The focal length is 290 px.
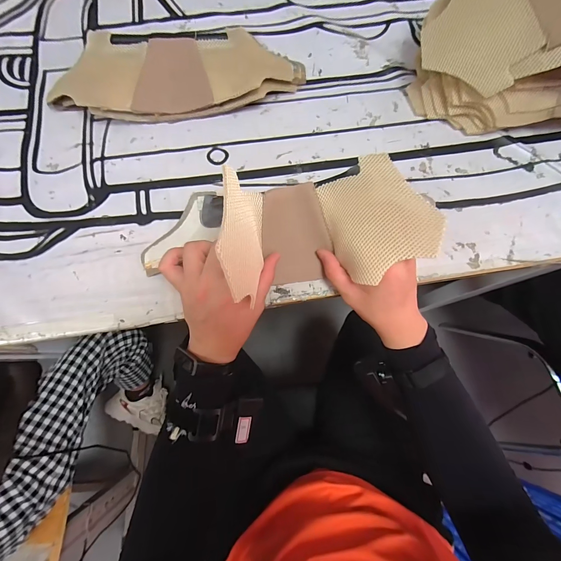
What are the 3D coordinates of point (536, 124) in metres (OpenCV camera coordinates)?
(0.364, -0.221, 0.405)

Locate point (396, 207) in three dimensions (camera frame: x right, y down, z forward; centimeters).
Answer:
(12.1, -7.6, 30.2)

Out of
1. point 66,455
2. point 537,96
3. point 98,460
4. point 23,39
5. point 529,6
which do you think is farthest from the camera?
point 98,460

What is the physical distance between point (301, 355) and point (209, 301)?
78.2cm

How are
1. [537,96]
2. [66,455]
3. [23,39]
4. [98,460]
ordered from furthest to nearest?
[98,460]
[66,455]
[23,39]
[537,96]

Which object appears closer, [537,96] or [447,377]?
[447,377]

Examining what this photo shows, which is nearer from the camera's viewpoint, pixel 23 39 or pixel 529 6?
pixel 529 6

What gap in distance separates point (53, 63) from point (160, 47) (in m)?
0.178

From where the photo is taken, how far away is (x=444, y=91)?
405 millimetres

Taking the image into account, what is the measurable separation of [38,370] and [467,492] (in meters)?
0.815

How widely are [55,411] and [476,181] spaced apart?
2.761ft

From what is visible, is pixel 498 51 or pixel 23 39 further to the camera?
pixel 23 39

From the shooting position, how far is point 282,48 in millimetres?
464

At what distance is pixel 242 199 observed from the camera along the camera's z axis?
0.966 feet

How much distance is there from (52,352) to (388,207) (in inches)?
28.16

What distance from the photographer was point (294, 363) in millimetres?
1026

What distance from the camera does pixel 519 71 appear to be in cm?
34.6

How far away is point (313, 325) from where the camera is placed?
1028mm

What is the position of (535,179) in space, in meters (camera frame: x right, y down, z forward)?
(0.362, -0.143, 0.407)

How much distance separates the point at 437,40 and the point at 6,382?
96.5 cm

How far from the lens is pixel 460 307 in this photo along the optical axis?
0.958 m

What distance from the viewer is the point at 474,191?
0.400m

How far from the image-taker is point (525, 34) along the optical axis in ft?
1.083
